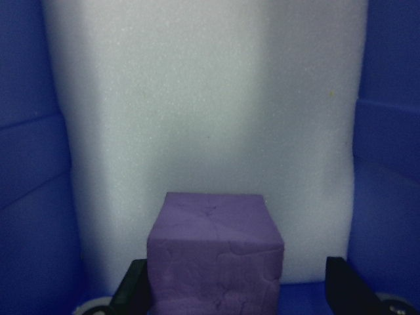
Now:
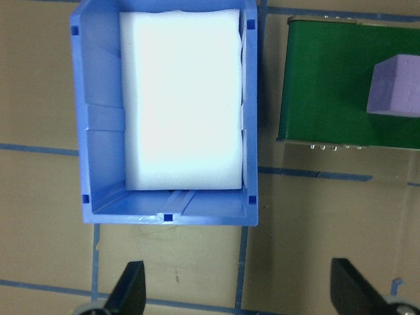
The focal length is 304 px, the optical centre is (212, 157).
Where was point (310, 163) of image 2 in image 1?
out of view
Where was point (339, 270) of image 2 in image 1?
on the gripper
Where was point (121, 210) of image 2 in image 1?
out of view
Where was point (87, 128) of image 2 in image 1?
out of view
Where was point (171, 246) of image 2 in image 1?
out of view
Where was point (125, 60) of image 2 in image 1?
out of view
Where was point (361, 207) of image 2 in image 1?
out of view
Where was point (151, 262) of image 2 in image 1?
out of view
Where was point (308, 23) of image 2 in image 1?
out of view
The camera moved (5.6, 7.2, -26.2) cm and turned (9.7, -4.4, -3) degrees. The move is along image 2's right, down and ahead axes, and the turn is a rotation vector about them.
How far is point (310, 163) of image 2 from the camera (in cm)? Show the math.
Same point in image 1: out of view, so can't triangulate
Estimated depth ~ 46.1 cm
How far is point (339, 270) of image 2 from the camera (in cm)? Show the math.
Same point in image 1: it moves with the camera, so can't triangulate
Estimated depth ~ 13.0 cm
